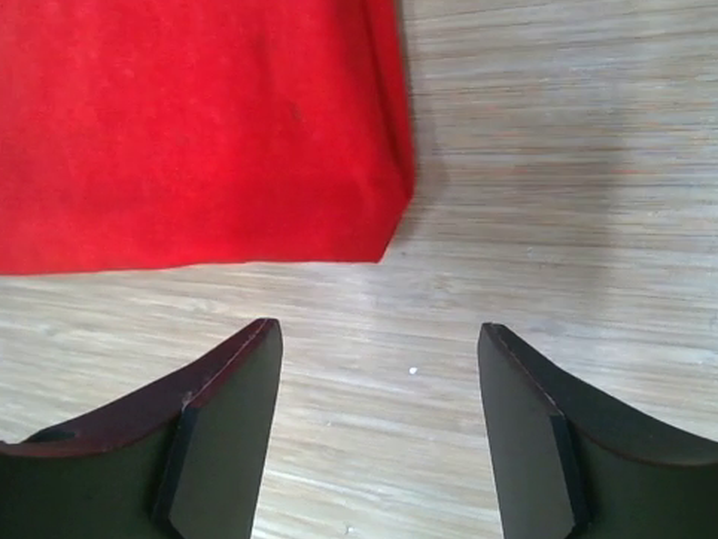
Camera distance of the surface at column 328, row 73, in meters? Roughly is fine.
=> The depth is 0.16 meters.
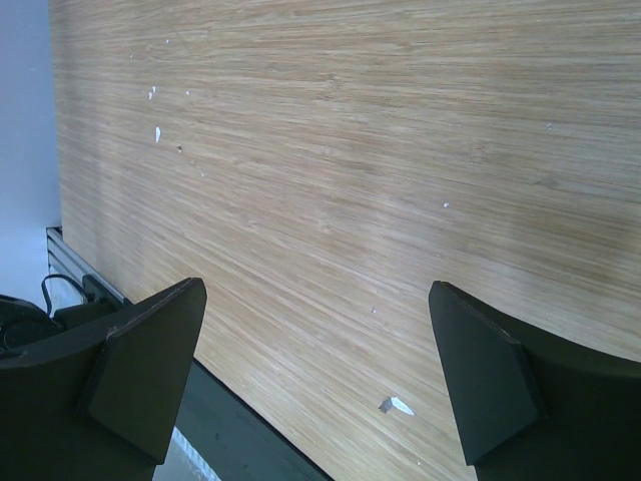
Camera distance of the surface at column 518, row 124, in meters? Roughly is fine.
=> The depth is 0.18 meters.
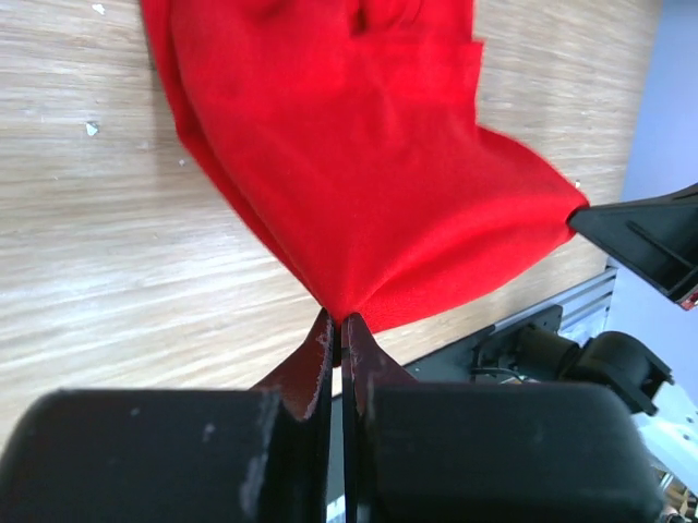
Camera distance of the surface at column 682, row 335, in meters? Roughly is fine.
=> The depth is 0.67 meters.
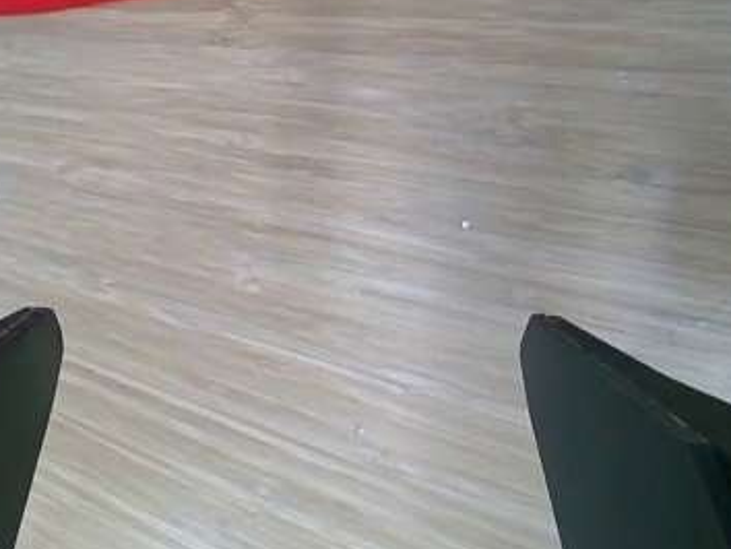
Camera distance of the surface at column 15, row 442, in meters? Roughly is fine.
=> The depth is 0.12 meters.
